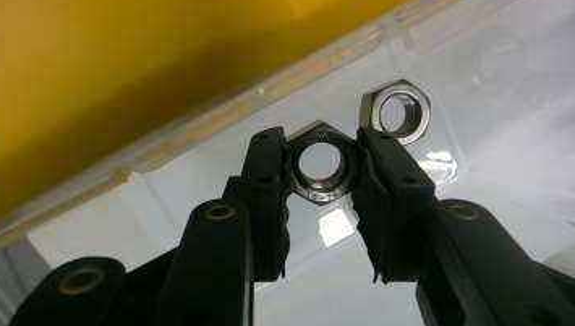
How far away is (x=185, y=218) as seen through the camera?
1.131 feet

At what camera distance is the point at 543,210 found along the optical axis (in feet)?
1.256

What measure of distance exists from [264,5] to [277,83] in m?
0.074

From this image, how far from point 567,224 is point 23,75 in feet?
1.914

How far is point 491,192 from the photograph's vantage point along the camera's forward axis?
374 mm

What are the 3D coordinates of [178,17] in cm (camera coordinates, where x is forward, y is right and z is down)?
(33.0, -10.0, -13.5)

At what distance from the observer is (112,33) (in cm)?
32.8

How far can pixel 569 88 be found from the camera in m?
0.367

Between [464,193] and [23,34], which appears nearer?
[23,34]

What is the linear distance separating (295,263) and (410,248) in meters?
0.293

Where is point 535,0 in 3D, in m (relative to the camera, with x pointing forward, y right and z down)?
(0.351, 0.251, -0.164)

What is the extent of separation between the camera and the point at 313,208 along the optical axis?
35.7 cm

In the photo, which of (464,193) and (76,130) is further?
(464,193)

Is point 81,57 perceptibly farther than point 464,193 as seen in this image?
No

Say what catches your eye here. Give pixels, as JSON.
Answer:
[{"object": "steel hex nut", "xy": [323, 169]}]

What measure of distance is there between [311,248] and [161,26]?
26.0cm

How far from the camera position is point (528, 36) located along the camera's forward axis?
0.355 meters

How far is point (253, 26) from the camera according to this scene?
33.9 centimetres
